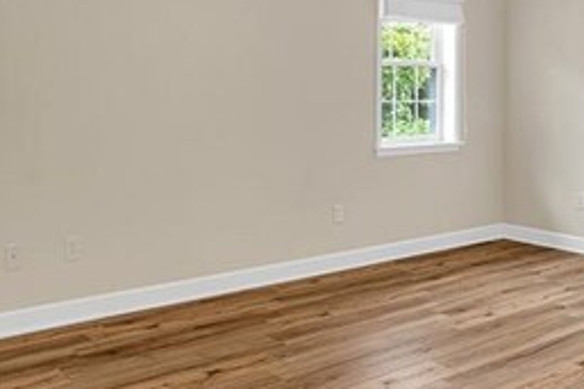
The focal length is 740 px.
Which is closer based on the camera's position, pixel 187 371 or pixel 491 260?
pixel 187 371

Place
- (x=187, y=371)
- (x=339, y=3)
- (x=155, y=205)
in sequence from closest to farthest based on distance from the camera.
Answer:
1. (x=187, y=371)
2. (x=155, y=205)
3. (x=339, y=3)

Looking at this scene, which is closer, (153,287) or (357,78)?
(153,287)

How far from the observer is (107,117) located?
4.24 meters

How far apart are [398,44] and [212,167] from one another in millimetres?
2090

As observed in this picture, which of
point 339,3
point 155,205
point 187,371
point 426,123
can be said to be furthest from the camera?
point 426,123

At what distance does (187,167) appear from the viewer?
15.2 ft

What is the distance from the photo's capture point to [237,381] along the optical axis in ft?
11.5

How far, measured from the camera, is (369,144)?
18.6 ft

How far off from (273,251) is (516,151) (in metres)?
2.68

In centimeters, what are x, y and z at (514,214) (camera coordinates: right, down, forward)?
(192, 15, 680)

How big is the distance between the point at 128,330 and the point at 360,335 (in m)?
1.27

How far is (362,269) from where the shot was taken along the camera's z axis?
562 cm

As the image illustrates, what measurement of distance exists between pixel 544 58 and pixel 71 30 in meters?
4.12

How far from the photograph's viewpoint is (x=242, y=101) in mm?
4865

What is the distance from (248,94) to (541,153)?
290 cm

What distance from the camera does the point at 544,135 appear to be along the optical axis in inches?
255

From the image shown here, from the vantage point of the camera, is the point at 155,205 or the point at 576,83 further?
the point at 576,83

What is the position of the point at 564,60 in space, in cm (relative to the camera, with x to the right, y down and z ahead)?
(222, -113, 626)

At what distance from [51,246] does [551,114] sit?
4.31m

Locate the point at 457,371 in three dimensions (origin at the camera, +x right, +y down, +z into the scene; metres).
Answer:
(0.77, 0.82, 3.74)

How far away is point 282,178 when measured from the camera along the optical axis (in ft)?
16.9

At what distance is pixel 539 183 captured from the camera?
21.6 feet
